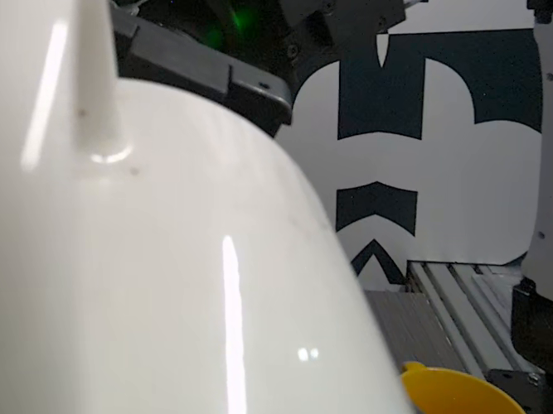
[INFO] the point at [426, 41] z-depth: 794 millimeters
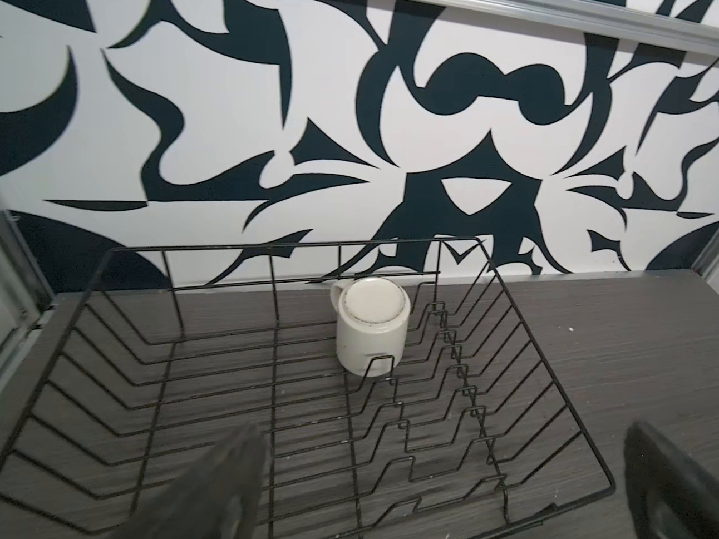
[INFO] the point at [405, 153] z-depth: 525 millimeters
